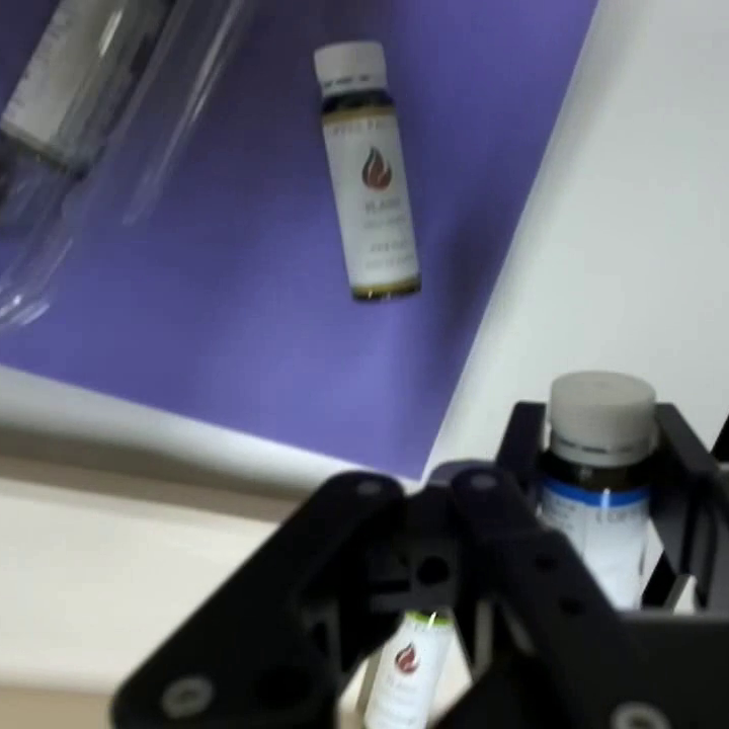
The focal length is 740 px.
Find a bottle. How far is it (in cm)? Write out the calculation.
Position in the image: (357, 112)
Edge pixels: (346, 42), (388, 298)
Size in pixels = √((388 - 346)² + (298 - 42)²) = 259 px
Physical size ≈ 7.7 cm
Distance = focal length × physical size / size in pixels = 740 × 7.7 / 259 = 22.0 cm
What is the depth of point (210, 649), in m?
0.087
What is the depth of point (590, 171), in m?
0.270
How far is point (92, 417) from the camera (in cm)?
24.6
